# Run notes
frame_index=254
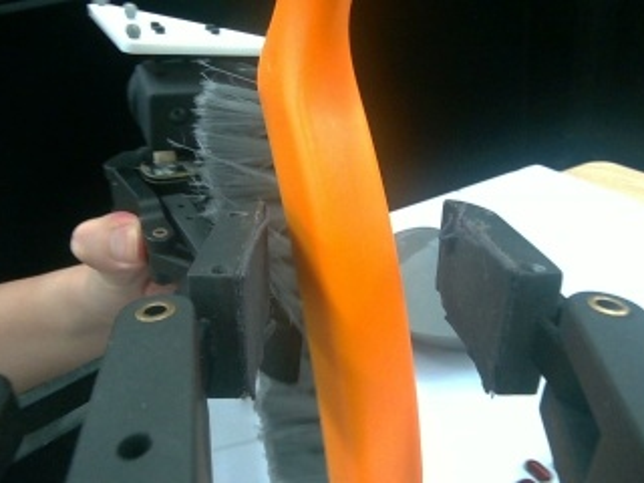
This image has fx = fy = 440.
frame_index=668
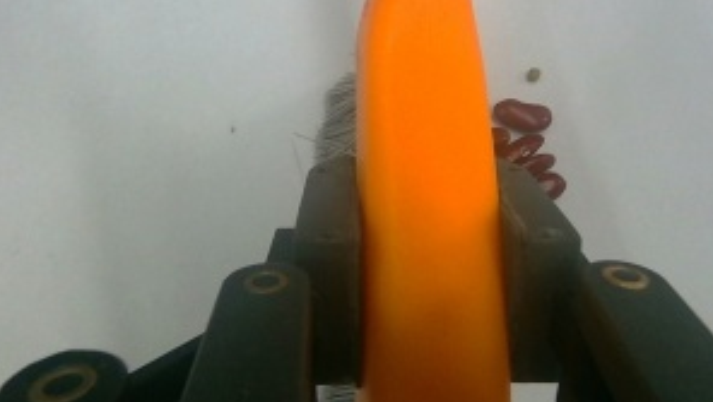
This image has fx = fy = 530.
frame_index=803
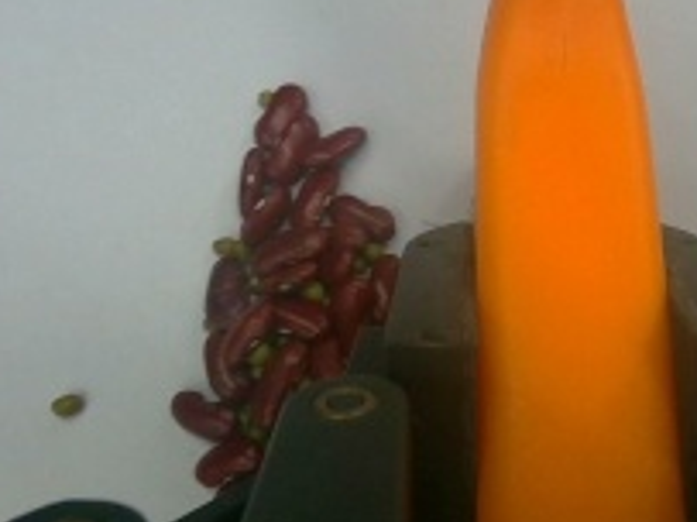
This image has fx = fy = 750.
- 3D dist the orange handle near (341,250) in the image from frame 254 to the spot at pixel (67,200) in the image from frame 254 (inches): 42.6
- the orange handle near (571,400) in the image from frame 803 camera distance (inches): 2.9
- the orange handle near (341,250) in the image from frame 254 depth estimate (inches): 3.6
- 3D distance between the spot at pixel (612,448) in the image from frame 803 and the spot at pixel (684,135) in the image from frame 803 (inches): 4.4
